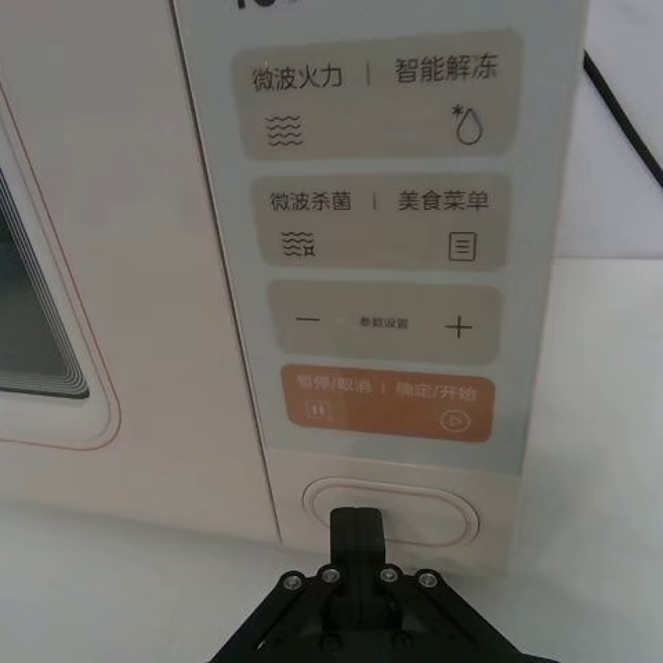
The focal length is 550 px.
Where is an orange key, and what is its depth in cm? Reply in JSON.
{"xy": [387, 404], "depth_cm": 15.3}
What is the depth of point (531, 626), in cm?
18.8
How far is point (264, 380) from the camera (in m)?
0.159
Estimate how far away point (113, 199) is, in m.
0.140
